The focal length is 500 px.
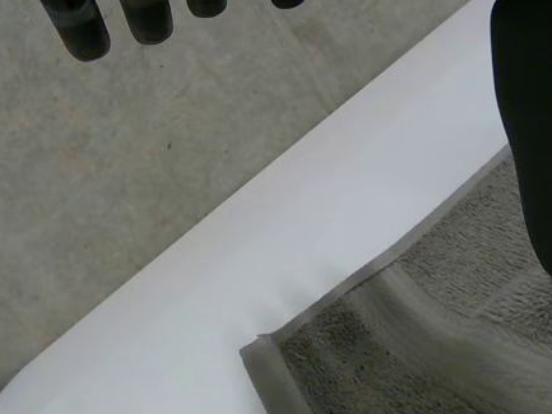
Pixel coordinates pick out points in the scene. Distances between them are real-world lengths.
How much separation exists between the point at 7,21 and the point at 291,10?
33.2 centimetres

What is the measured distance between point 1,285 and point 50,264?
0.057 m

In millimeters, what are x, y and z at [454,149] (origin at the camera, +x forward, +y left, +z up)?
(386, -141, 45)

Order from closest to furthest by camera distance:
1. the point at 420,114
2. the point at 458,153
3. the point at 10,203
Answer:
the point at 458,153 → the point at 420,114 → the point at 10,203

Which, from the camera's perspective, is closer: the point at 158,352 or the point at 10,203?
the point at 158,352

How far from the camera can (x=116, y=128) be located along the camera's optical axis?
0.612 metres

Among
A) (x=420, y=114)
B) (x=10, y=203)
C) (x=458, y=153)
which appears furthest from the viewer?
(x=10, y=203)

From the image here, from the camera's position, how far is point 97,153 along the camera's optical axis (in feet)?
2.003

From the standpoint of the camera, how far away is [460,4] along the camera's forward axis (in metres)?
0.724

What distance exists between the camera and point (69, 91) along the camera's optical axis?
588 millimetres

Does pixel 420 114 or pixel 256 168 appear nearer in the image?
pixel 420 114

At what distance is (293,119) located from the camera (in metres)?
0.679

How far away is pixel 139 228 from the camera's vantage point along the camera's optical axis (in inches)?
25.35

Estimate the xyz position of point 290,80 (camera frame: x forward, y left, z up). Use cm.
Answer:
(66.8, -1.9, 17.0)

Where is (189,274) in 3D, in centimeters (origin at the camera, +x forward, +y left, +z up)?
(53.0, 9.0, -7.0)

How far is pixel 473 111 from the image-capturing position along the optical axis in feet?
1.375

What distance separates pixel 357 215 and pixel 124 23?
0.380 meters

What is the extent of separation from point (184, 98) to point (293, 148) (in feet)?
0.506

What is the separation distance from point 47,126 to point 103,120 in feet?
0.202

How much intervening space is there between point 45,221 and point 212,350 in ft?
1.117

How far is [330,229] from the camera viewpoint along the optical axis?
0.409m

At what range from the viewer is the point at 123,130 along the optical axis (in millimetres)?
614
